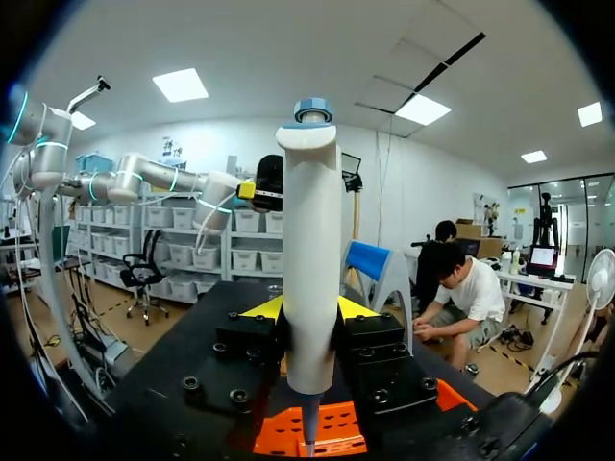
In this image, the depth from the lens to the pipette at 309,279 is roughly 0.08 metres.
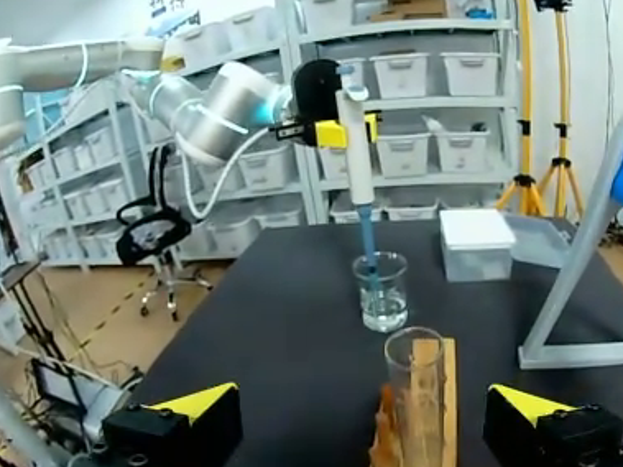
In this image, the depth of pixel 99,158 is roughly 2.36 metres.
